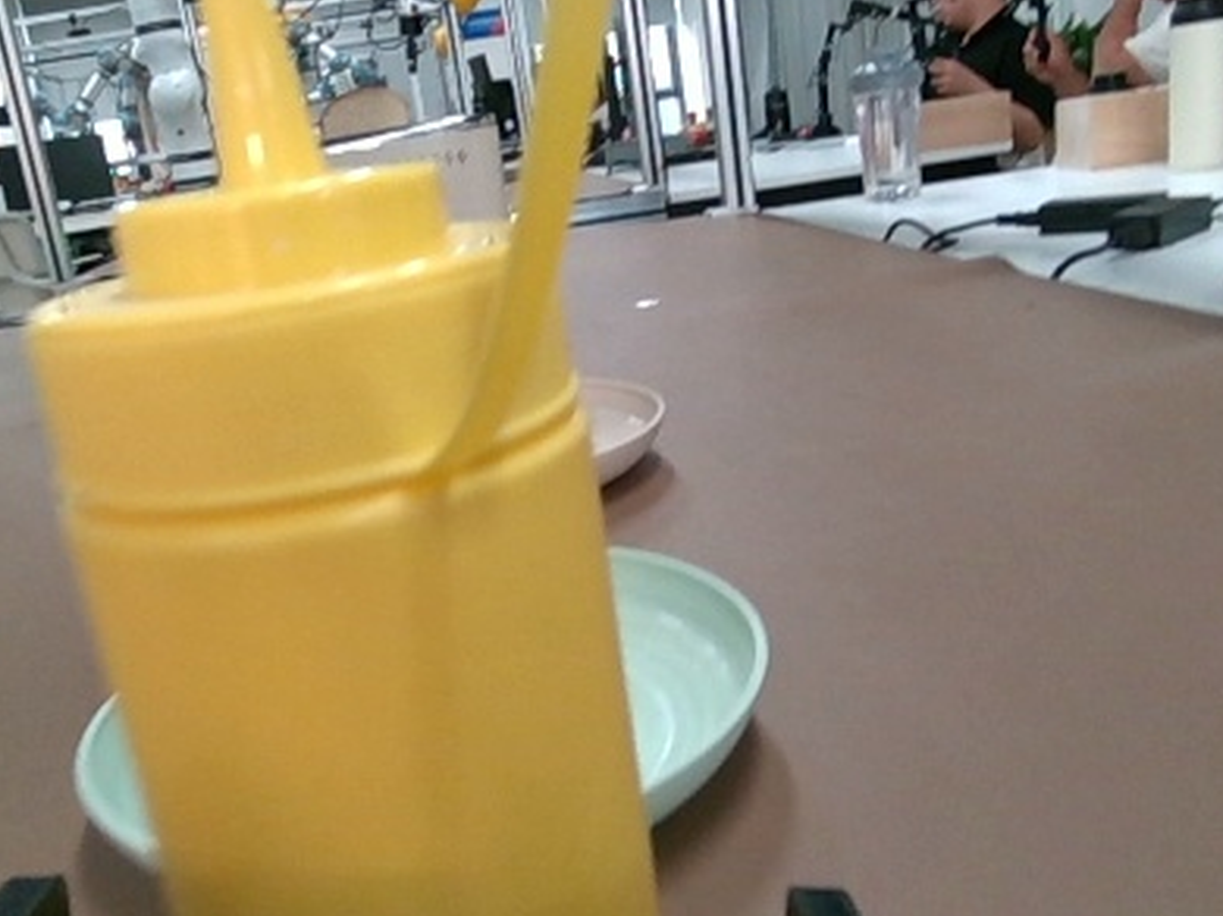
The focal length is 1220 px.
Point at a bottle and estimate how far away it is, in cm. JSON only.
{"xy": [362, 654], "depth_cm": 11.9}
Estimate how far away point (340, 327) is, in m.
0.113
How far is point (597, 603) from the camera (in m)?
0.135
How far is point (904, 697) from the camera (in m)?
0.353
